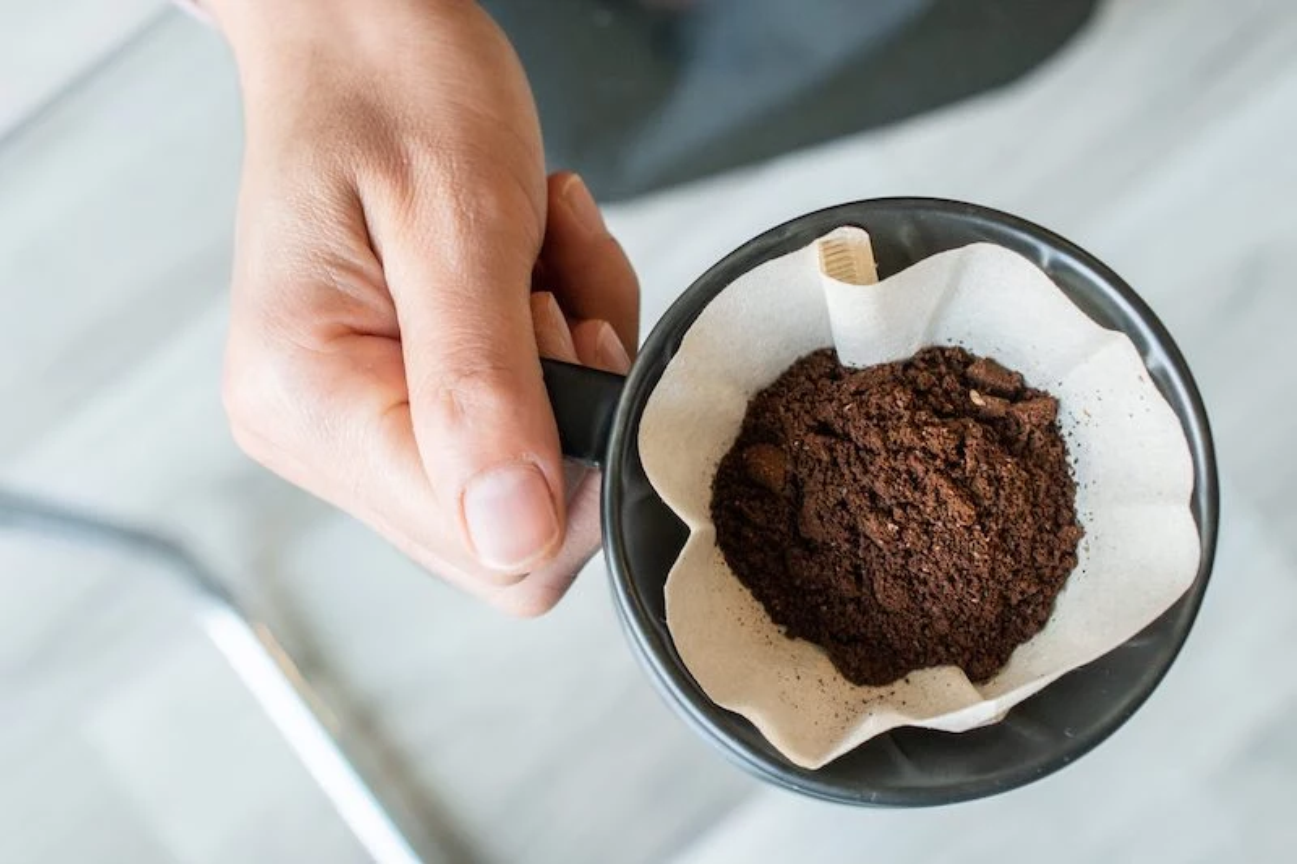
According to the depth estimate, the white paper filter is 35 cm from the camera.
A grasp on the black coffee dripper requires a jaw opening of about 11 cm.
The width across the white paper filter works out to 10 cm.
